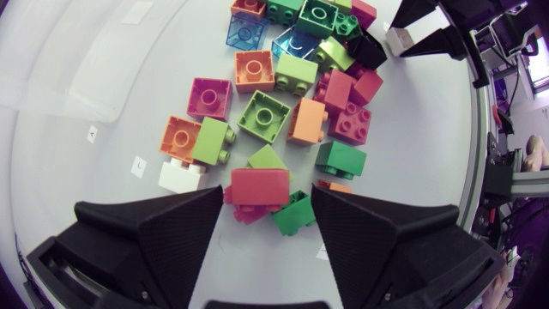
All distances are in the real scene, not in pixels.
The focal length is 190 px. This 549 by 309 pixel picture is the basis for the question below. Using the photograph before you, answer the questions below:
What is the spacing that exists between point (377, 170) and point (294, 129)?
0.339 ft

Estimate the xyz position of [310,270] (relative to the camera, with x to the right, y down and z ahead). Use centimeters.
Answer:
(4.3, 12.9, 15.7)

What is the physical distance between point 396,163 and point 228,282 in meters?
0.212

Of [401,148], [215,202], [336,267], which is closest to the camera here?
[336,267]

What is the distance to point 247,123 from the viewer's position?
16.0 centimetres

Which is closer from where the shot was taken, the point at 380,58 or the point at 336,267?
the point at 336,267

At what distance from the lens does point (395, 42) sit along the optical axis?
0.562 ft

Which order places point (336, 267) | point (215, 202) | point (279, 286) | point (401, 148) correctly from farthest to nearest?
point (401, 148) → point (279, 286) → point (215, 202) → point (336, 267)

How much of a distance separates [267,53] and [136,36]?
0.545 ft

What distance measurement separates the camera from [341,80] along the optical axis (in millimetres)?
145

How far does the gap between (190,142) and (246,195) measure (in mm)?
68

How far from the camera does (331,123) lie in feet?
0.547

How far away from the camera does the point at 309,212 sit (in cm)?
13.3

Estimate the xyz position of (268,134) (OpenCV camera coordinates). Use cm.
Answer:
(0.2, -0.5, 16.1)

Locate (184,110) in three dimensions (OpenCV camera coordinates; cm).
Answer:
(-7.5, -2.7, 16.7)

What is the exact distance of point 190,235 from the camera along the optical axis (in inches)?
2.69

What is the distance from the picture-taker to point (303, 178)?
0.166m

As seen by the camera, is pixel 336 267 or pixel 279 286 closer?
pixel 336 267

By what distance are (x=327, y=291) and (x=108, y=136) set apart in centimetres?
28.8

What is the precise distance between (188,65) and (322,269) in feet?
0.798

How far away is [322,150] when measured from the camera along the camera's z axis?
157 mm

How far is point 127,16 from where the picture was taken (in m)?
0.174
